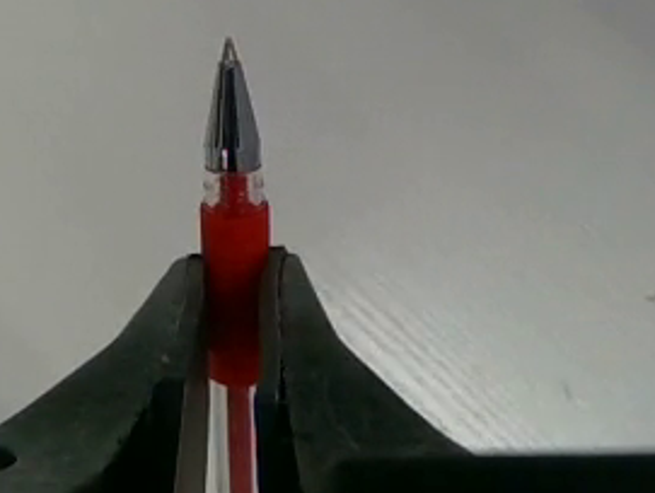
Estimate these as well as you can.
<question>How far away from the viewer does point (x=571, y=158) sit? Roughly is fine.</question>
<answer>About 36 cm from the camera.</answer>
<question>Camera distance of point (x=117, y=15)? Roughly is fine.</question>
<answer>I'd say 34 cm.</answer>
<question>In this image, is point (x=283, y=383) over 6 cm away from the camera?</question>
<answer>Yep</answer>
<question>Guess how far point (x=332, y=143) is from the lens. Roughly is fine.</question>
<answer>It's 35 cm away.</answer>
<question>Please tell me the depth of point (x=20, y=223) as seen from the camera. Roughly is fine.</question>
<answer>Maybe 32 cm.</answer>
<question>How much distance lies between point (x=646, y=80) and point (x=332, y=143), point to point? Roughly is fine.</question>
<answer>13 cm or so.</answer>
